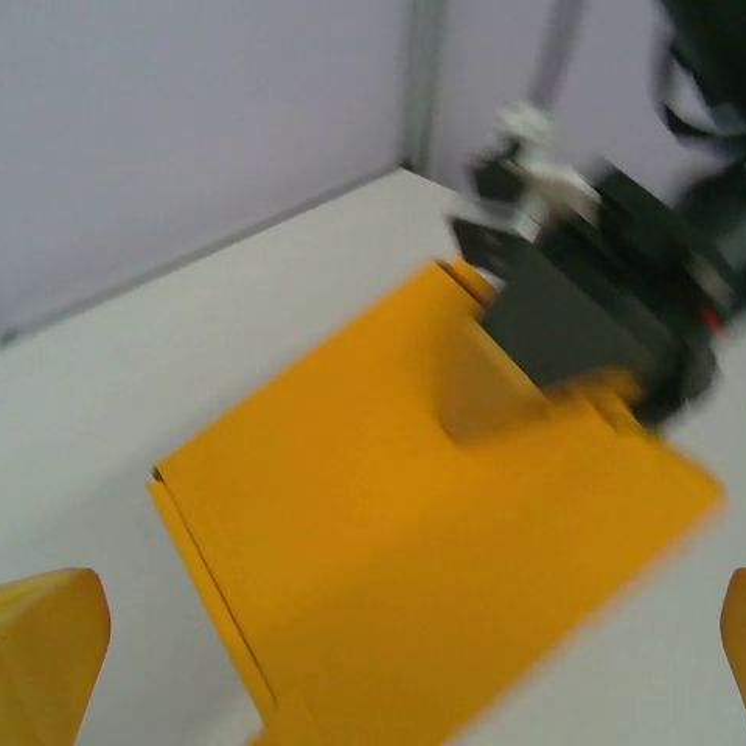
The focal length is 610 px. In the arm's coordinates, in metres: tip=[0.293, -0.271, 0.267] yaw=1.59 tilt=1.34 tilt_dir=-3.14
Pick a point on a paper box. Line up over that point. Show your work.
Paper box: at (418, 513)
Going straight down, the gripper lands: below the image
Error right in the image ≈ 0.003 m
Error up in the image ≈ 0.071 m
Image right, in the arm's axes = (cos(yaw), sin(yaw)) = (cos(1.59), sin(1.59)) = (-0.019, 1.000)
Image up, in the arm's axes = (-sin(yaw), cos(yaw)) = (-1.000, -0.019)
Move = error right · image right + error up · image up = 0.003 · (-0.019, 1.000) + 0.071 · (-1.000, -0.019) = (-0.071, 0.002) m
Goal = tip + move = (0.293, -0.271) + (-0.071, 0.002) = (0.222, -0.269) m
Length of the move = √((-0.071)² + 0.002²) = 0.071 m
Lined up before moving (within 0.02 m)? 0.071 ≥ 0.02, so no
